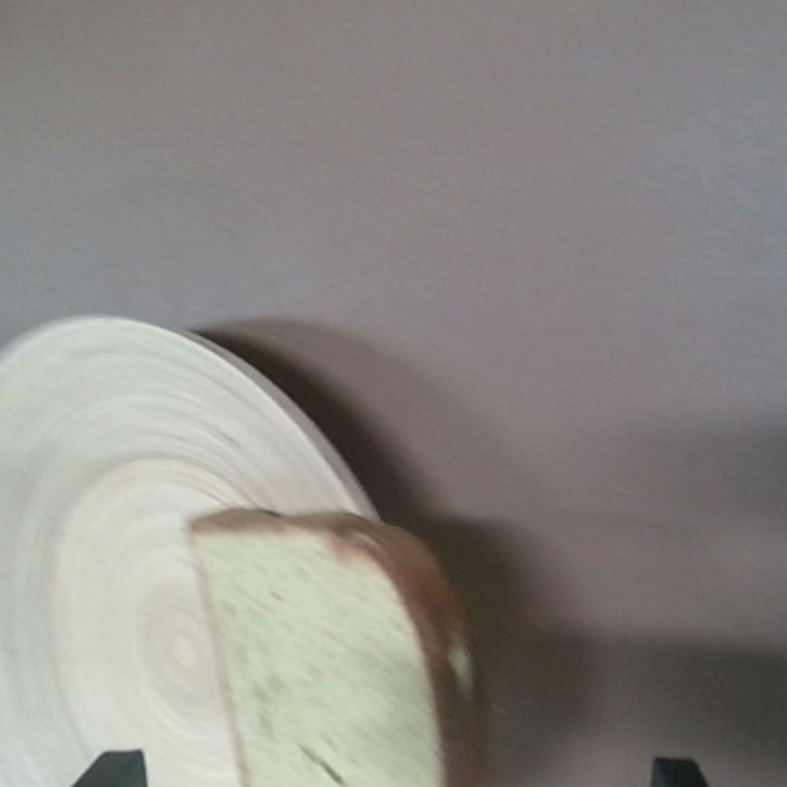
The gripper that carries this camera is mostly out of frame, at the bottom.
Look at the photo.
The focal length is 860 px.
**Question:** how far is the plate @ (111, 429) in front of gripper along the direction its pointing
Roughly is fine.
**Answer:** around 213 mm

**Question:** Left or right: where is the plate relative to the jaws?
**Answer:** left

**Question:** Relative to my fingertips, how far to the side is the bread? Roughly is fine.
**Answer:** left by 28 mm

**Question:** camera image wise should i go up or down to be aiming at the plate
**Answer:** up

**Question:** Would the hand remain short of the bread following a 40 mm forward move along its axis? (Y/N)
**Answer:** Y

